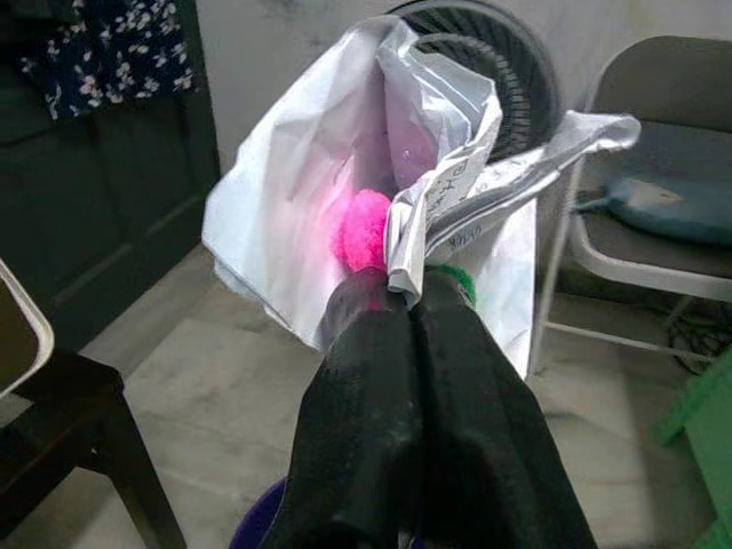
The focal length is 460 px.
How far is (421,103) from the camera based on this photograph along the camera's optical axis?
0.117m

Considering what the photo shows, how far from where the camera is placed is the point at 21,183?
88.3 cm

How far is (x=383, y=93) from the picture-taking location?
12.8 centimetres

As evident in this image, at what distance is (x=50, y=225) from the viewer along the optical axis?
0.953 m

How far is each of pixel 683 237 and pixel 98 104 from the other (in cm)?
117.4

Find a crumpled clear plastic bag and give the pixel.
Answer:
(378,173)

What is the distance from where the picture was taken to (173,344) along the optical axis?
3.641 feet

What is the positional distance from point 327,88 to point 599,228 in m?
0.923

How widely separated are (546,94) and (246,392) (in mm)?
821

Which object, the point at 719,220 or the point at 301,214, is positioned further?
the point at 719,220

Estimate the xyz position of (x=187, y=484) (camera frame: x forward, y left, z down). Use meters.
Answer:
(0.855, 0.329, 0.388)

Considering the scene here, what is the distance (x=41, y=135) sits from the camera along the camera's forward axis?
0.903m

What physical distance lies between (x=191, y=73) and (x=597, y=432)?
47.95 inches

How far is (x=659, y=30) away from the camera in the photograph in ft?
3.247

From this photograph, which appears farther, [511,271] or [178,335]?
[178,335]

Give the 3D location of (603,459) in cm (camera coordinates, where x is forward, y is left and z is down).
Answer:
(91.3, -47.0, 36.5)

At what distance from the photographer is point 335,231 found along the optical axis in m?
0.115

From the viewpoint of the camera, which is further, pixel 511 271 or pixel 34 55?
pixel 34 55
